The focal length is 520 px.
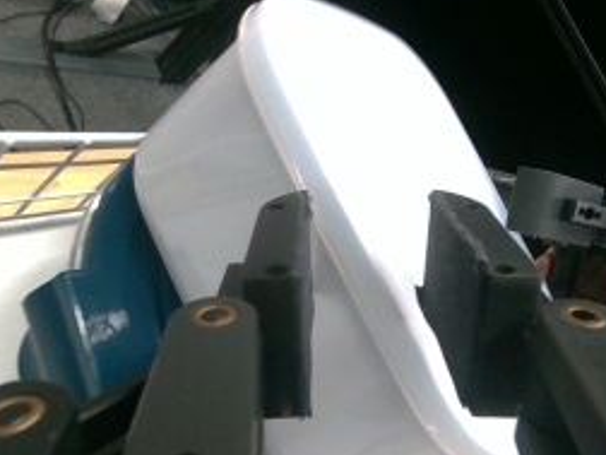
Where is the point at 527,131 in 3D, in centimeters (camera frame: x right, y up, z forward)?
(51.3, 21.9, 116.8)

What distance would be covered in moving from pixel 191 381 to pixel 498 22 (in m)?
1.290

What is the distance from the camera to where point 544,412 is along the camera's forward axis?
0.237 feet

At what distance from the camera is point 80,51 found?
1682 millimetres

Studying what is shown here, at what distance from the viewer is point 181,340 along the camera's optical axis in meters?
0.070

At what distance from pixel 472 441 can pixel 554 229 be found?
8.8cm

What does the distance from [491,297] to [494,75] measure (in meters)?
1.239

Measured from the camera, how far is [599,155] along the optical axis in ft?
3.619

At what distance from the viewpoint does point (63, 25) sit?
1.686 m

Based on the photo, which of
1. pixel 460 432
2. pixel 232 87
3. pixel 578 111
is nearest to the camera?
pixel 460 432

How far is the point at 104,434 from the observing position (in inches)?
2.71

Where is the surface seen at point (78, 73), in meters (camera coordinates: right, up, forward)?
(-0.684, 0.469, 1.656)

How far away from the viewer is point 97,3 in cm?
170.1

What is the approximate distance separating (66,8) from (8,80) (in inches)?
15.40

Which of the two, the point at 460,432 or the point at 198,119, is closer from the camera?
the point at 460,432

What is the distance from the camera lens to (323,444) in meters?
0.154

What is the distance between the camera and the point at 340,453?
152 millimetres

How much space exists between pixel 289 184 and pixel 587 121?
3.813ft

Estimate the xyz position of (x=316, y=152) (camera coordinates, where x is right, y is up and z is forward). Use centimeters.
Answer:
(0.4, 2.0, 14.5)

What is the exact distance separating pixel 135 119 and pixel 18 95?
0.364 meters

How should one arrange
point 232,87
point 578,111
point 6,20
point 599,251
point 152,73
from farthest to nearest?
point 152,73
point 6,20
point 578,111
point 599,251
point 232,87

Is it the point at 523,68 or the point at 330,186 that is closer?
the point at 330,186

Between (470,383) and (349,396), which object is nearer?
(470,383)
